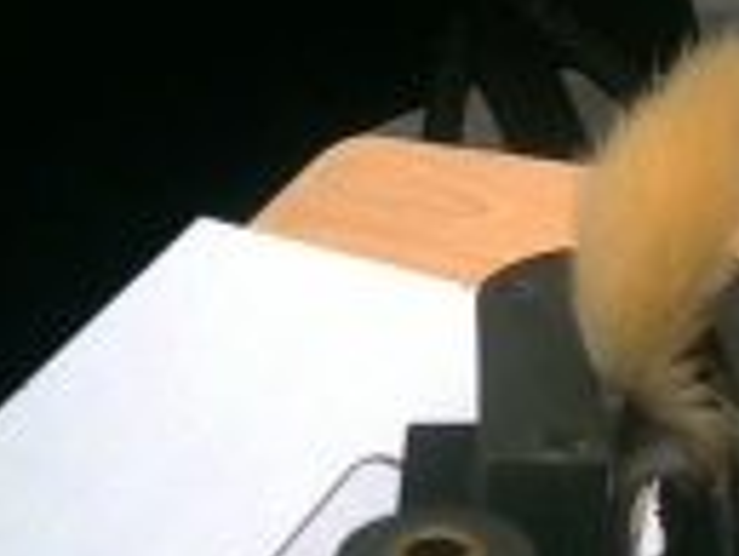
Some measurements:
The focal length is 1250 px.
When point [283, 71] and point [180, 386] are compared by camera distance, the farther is point [283, 71].
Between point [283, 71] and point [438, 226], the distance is 82.0 cm.
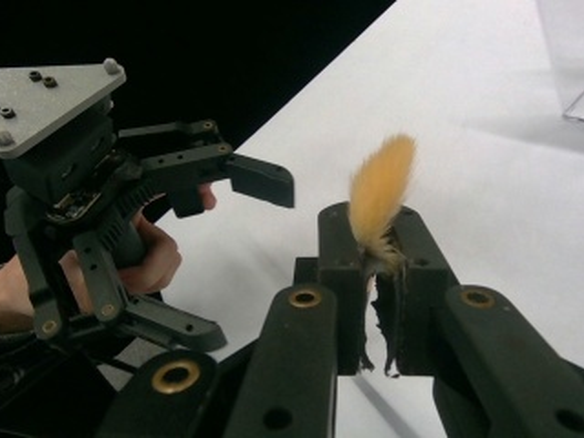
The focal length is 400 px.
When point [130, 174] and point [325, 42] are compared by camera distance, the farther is point [325, 42].
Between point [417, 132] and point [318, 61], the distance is 84.6 cm.
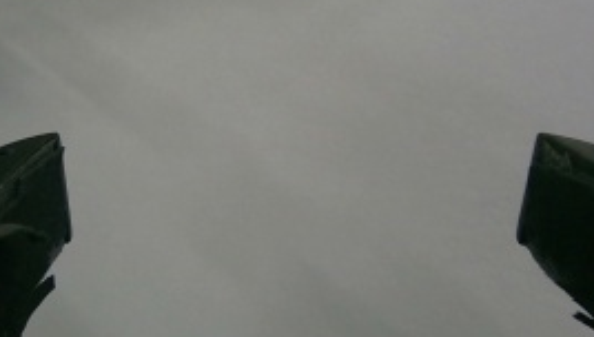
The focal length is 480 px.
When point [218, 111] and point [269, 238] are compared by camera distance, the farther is point [218, 111].
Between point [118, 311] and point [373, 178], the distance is 11.1 cm.
